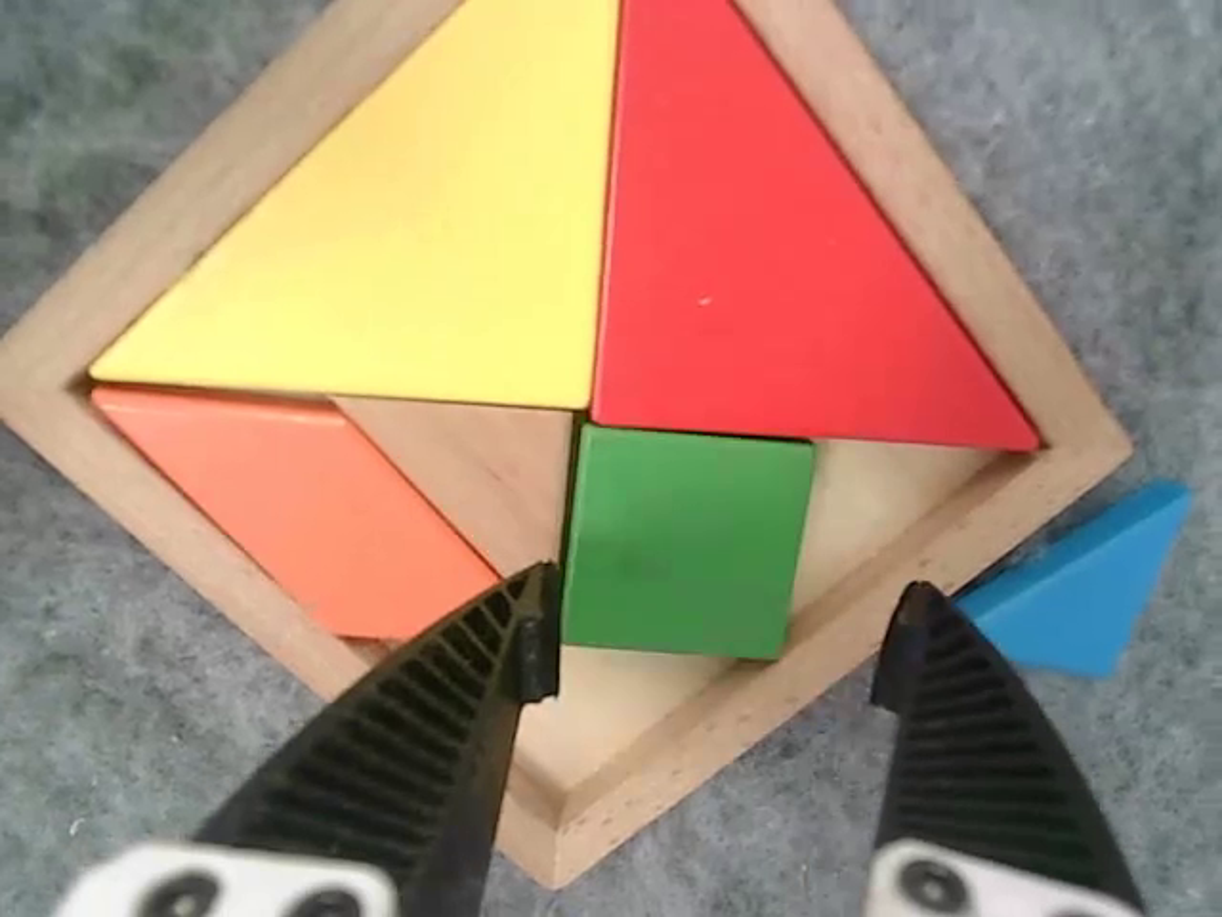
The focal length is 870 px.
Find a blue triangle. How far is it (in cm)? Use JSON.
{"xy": [1079, 583], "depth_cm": 13.9}
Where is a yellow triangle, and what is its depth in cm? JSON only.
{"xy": [422, 230], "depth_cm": 11.7}
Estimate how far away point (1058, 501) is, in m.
0.137
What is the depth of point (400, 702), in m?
0.094
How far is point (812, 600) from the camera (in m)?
0.147
